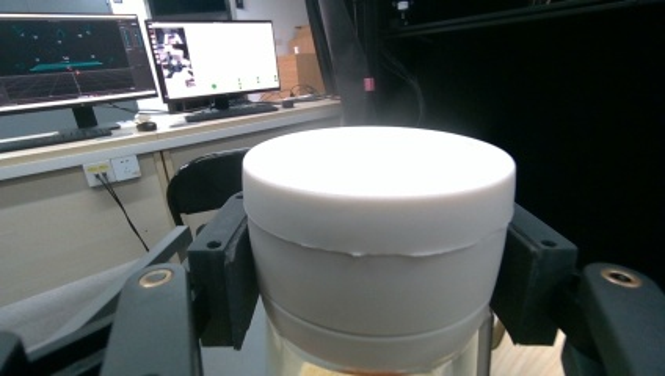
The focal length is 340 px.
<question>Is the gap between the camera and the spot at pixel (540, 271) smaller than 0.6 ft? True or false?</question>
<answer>True</answer>
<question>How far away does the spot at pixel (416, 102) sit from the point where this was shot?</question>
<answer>4.9 ft</answer>
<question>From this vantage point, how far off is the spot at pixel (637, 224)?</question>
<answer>3.3 ft</answer>
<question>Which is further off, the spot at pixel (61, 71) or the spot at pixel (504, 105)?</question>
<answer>The spot at pixel (61, 71)</answer>
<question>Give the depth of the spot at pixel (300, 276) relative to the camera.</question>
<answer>0.2 ft</answer>
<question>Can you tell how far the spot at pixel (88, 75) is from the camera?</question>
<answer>4.9 ft</answer>
